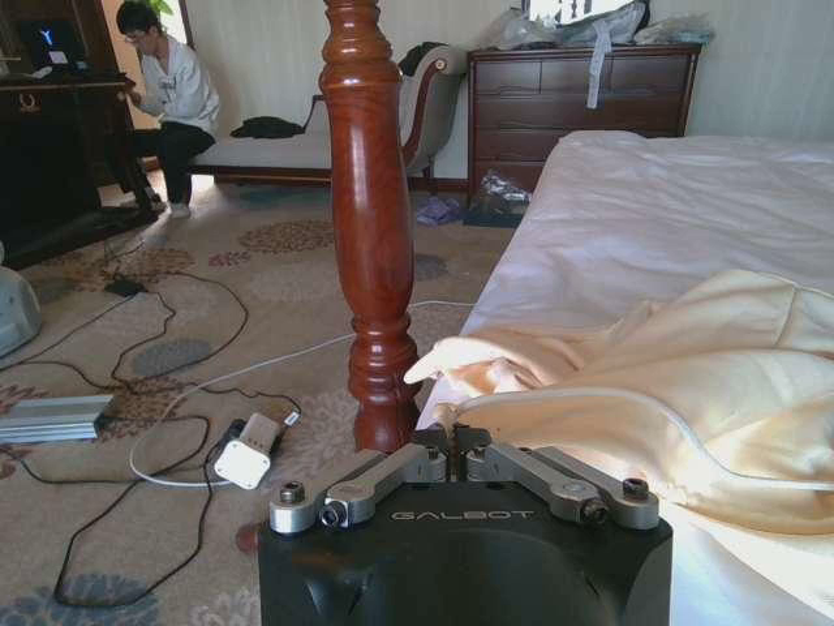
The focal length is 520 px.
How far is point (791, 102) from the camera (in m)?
2.880
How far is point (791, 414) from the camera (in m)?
0.255
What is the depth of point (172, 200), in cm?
319.3
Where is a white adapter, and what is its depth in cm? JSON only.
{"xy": [241, 463], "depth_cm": 111.0}
